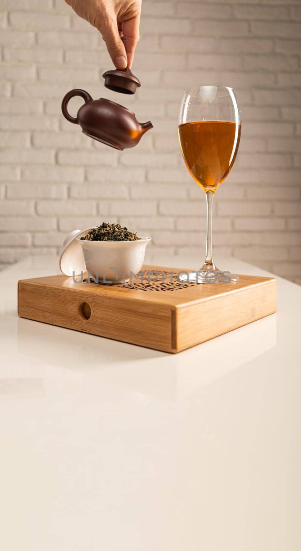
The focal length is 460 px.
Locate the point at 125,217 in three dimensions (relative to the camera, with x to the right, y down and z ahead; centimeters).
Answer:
(-13, -30, 234)

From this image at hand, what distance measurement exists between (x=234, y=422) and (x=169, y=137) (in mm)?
2080

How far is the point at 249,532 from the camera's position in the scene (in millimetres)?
269

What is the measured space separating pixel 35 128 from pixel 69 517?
7.33 feet

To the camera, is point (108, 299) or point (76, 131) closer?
point (108, 299)

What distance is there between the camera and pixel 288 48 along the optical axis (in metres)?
2.32

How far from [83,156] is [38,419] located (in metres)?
2.05

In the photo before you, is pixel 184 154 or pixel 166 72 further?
pixel 166 72

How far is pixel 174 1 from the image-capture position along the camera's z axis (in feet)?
7.39

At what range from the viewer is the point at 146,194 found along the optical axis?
234 centimetres

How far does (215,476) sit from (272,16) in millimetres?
2527

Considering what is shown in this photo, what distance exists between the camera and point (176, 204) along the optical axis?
2.34 metres

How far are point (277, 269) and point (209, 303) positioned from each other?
1923mm

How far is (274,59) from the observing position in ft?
7.61

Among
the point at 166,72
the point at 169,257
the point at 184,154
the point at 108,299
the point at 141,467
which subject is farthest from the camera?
the point at 166,72

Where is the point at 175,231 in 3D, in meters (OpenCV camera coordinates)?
(0.13, -0.23, 2.36)

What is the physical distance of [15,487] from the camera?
303 mm

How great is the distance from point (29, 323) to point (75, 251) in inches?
6.6

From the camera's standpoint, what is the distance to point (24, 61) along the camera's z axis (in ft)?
7.32

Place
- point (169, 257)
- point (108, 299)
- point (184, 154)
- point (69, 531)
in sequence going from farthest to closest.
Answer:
1. point (169, 257)
2. point (184, 154)
3. point (108, 299)
4. point (69, 531)

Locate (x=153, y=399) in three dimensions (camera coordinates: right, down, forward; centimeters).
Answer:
(0, 12, 43)

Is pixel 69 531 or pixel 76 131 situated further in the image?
pixel 76 131

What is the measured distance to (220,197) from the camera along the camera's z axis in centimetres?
236
